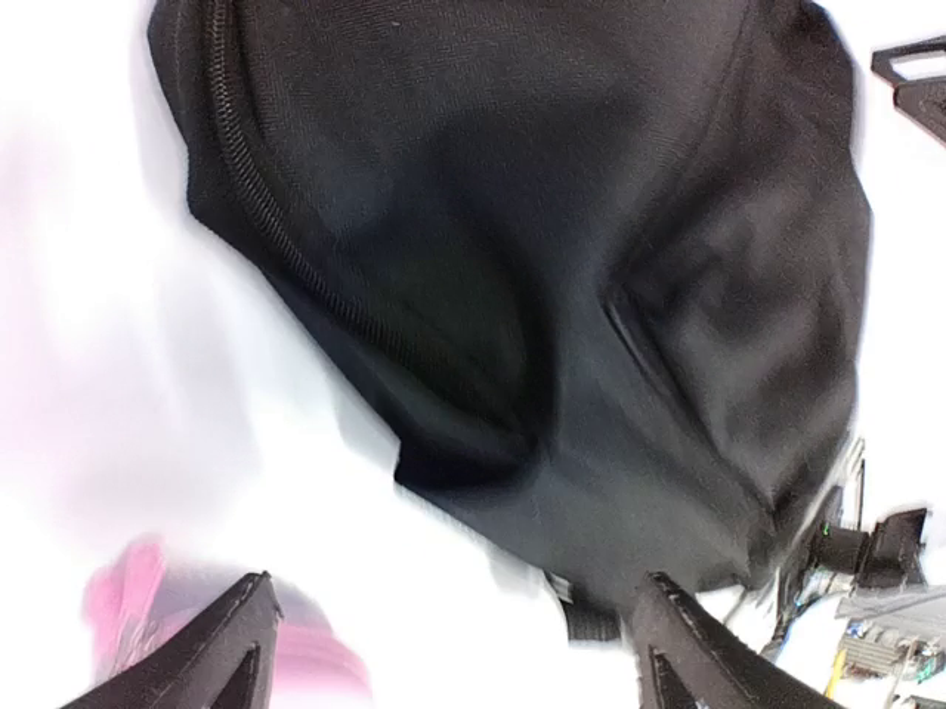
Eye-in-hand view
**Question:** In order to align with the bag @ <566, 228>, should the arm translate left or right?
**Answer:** right

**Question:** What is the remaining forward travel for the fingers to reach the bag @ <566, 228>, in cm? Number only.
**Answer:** 7.0

